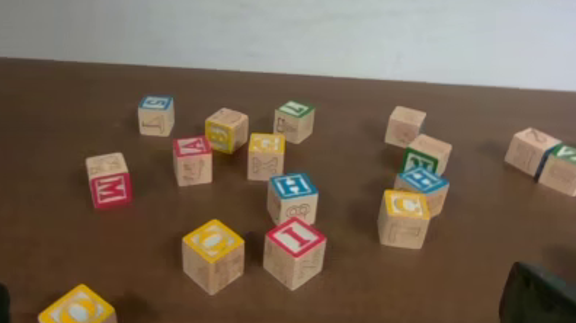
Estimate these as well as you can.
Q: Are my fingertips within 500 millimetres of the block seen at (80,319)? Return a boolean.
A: true
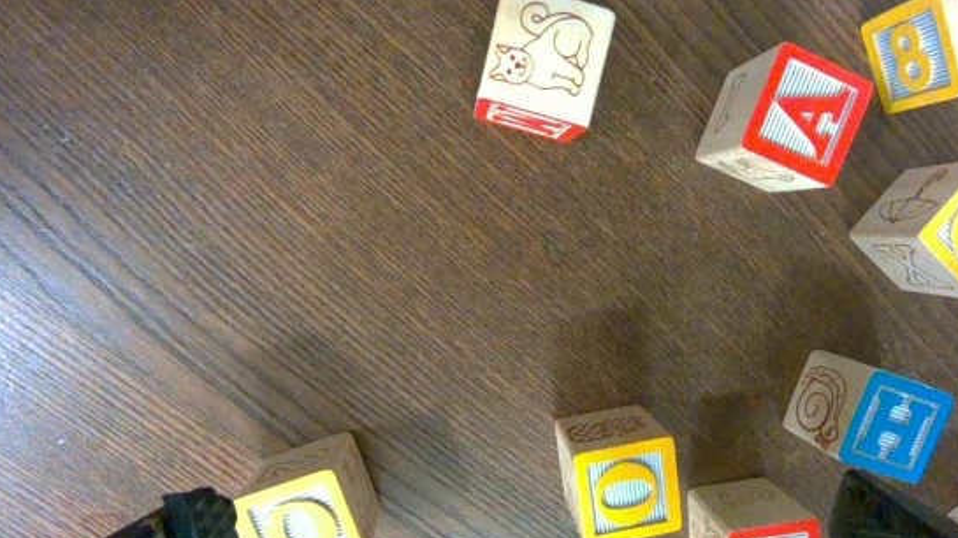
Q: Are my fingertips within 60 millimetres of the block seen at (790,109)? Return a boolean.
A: false
